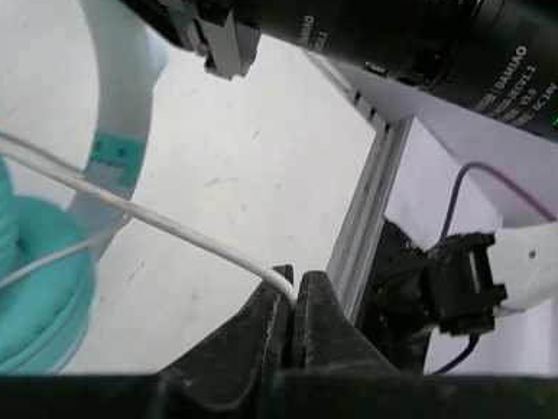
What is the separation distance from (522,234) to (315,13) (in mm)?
365

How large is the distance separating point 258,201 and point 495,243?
212mm

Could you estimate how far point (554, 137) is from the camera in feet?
0.564

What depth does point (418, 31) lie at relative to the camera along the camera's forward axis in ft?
0.500

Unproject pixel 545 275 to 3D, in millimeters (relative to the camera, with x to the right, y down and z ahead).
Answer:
(214, 53, 438)

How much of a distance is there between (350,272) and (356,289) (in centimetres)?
2.6

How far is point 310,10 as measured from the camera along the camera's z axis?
156mm

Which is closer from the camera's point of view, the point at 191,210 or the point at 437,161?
the point at 191,210

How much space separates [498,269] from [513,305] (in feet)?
0.106

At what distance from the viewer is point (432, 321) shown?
1.756 feet

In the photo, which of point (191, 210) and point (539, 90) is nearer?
point (539, 90)

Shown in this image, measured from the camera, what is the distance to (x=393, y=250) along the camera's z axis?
2.049ft

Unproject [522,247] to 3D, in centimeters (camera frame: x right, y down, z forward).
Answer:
(20.1, 3.2, 45.4)

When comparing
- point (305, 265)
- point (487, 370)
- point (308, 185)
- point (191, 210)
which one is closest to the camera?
point (191, 210)

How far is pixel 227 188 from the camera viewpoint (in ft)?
1.653

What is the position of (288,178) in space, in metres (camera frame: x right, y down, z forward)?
(0.010, -0.030, 0.559)

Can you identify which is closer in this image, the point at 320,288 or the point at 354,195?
the point at 320,288

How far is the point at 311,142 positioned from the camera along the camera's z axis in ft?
1.972

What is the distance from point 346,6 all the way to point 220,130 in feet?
1.234

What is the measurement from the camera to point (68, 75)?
0.440 meters

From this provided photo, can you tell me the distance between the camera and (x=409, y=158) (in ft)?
2.347

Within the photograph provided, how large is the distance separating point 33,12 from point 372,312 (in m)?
0.396

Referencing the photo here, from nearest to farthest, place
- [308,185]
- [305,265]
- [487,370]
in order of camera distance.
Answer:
1. [305,265]
2. [308,185]
3. [487,370]
